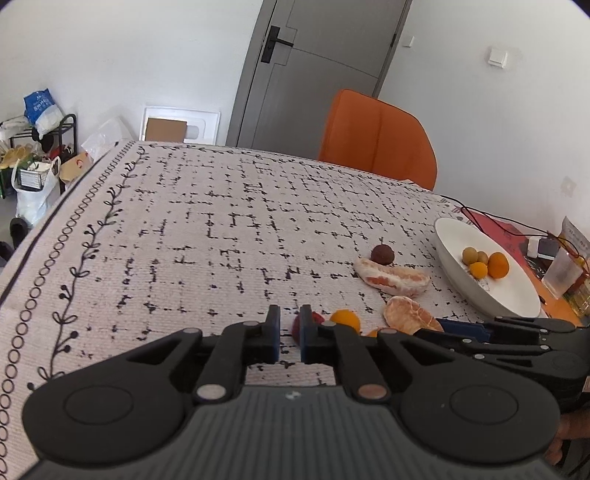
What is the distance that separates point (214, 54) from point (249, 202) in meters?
1.422

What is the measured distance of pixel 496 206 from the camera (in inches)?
34.00

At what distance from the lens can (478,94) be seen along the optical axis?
2.889ft

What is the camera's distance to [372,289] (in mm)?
253

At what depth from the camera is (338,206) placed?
36.8 cm

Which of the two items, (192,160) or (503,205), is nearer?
(192,160)

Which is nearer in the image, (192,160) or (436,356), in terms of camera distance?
(436,356)

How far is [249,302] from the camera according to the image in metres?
0.199

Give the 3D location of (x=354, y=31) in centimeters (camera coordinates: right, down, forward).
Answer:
(37.9, -132.0, 127.7)

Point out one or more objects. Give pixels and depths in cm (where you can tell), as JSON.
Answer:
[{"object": "cluttered black rack", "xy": [58, 132]}, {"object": "grey door", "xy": [305, 74], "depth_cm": 142.0}, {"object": "orange chair", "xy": [375, 140], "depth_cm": 81.1}, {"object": "patterned tablecloth", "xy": [202, 229], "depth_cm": 24.8}]

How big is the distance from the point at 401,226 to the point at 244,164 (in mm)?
252

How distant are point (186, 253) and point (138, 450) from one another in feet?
0.636

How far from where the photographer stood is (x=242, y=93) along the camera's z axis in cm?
141.0

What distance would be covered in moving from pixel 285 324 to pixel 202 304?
0.203ft

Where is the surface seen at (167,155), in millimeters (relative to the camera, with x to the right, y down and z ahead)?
(-185, -135, 363)

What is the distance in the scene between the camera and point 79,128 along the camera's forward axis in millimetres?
1201

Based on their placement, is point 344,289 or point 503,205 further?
point 503,205

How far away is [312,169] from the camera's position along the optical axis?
1.516 ft
